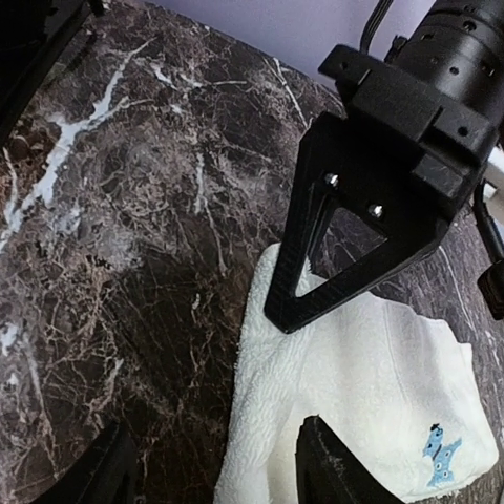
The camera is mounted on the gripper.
How far is it, along the gripper's heading, from the fingertips to the white towel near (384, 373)? Report lengths in meters.
about 0.074 metres
How big is the sideways gap from the hand to the white towel, and which way? Report lengths in meters.
0.097 metres right
